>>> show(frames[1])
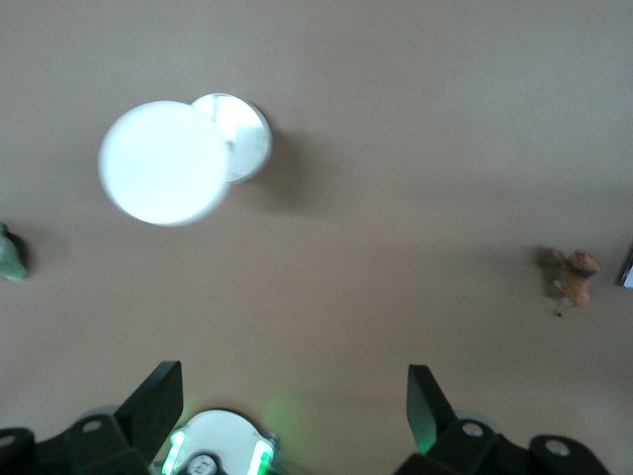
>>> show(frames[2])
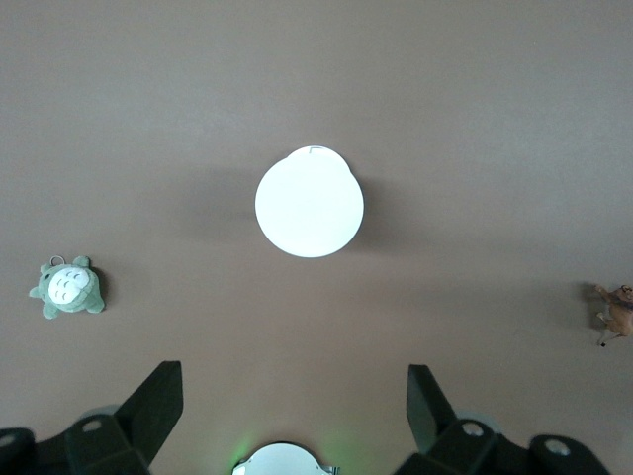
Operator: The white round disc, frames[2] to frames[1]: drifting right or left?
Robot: Left
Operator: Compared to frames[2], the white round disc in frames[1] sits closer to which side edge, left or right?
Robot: Left
